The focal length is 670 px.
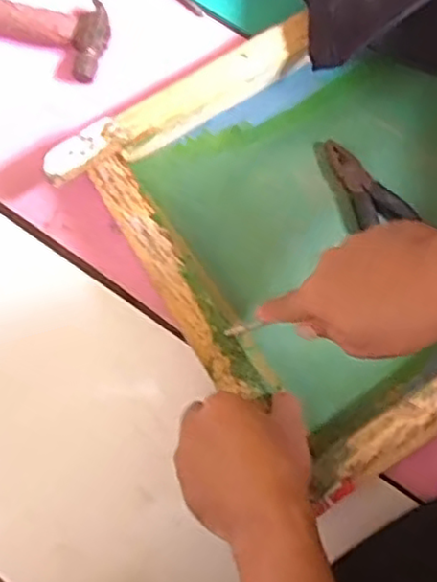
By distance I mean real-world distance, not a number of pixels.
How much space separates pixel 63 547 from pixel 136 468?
79 millimetres

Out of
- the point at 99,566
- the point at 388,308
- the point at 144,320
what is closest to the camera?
the point at 388,308

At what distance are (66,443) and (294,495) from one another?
0.693ft

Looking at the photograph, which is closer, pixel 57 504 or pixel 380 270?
pixel 380 270

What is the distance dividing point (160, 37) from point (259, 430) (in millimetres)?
399

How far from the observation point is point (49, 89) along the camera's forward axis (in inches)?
24.94

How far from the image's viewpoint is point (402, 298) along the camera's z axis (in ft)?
1.348

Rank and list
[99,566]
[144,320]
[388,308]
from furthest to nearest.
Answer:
[144,320]
[99,566]
[388,308]

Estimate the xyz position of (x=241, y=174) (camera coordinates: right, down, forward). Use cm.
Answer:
(2.1, -10.6, 60.6)

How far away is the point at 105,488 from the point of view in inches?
21.61

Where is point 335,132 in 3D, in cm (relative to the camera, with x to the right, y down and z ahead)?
(11.0, -14.9, 61.8)

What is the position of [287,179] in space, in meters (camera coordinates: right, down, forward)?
(0.063, -0.102, 0.607)

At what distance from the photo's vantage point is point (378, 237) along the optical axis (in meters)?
0.443

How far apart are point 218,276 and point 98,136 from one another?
0.158 meters

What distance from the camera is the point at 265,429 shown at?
18.54 inches

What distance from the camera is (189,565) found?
530 mm

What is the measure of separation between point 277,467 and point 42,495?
0.677 ft

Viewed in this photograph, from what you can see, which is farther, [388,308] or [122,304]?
[122,304]

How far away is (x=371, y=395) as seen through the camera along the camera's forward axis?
56.3cm

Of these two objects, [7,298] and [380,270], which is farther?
[7,298]

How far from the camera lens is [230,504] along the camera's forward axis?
17.42 inches

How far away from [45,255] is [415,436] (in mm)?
347

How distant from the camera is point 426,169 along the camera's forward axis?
626mm
